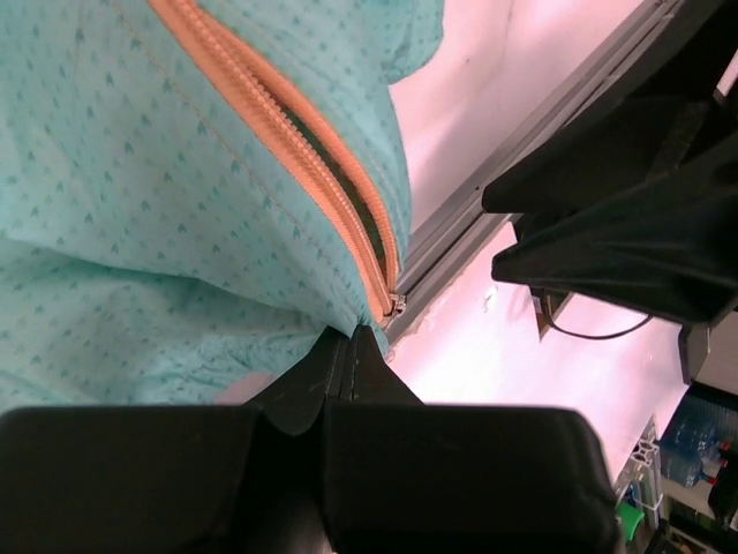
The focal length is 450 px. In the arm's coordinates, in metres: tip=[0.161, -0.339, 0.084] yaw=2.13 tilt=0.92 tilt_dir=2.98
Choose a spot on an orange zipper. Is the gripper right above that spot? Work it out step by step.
Orange zipper: at (255, 89)
Going straight down, the gripper lands at: (255, 289)
Offset right in the image ≈ -0.038 m
Offset up in the image ≈ 0.070 m
Image right, in the arm's axes = (cos(yaw), sin(yaw)) = (cos(2.13), sin(2.13)) = (-0.531, 0.848)
Image up, in the arm's axes = (-sin(yaw), cos(yaw)) = (-0.848, -0.531)
Move = offset right × image right + offset up × image up = -0.038 × (-0.531, 0.848) + 0.070 × (-0.848, -0.531) = (-0.039, -0.069) m
Goal = tip + move = (0.161, -0.339) + (-0.039, -0.069) = (0.122, -0.408) m
Length of the move = √((-0.039)² + (-0.069)²) = 0.079 m
Lined up (within 0.02 m)? 0.079 ≥ 0.02, so no
